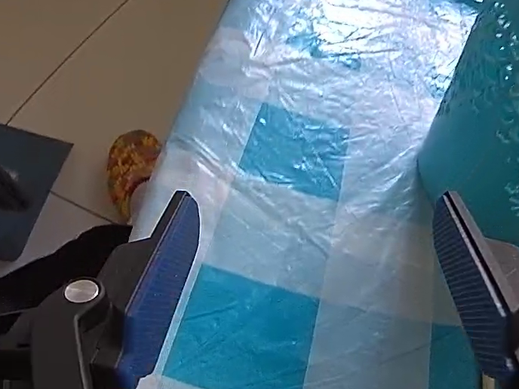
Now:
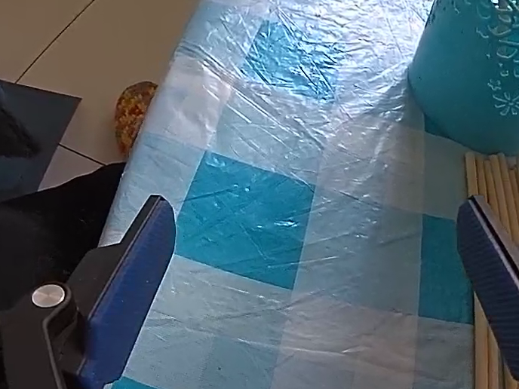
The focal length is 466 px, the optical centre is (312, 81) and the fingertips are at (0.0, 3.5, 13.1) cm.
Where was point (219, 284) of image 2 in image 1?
out of view
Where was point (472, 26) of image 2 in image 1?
[492, 128]
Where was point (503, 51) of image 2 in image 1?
out of view
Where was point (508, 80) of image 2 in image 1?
out of view
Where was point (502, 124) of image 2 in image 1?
[517, 223]
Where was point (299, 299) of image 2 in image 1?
out of view
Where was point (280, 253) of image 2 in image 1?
[283, 375]
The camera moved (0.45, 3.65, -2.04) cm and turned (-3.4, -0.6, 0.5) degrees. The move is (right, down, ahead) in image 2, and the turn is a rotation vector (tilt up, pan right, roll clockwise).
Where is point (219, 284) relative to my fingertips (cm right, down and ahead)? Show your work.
Same point in image 1: out of view, so can't triangulate
Depth ≈ 17.1 cm
Right of the camera ≈ -3.7 cm
Down from the camera ≈ 8.1 cm
Offset = (right, down, depth) - fingertips = (-3.7, 8.1, 17.1) - (0.0, 3.5, 13.1) = (-3.7, 4.6, 4.0) cm
If I closed now, would that point be between the fingertips? no
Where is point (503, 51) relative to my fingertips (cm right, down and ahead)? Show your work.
Same point in image 1: out of view, so can't triangulate
Depth ≈ 21.4 cm
Right of the camera ≈ 9.3 cm
Down from the camera ≈ -1.5 cm
Offset = (right, down, depth) - fingertips = (9.3, -1.5, 21.4) - (0.0, 3.5, 13.1) = (9.3, -5.0, 8.3) cm
If I closed now, would that point be between the fingertips? no
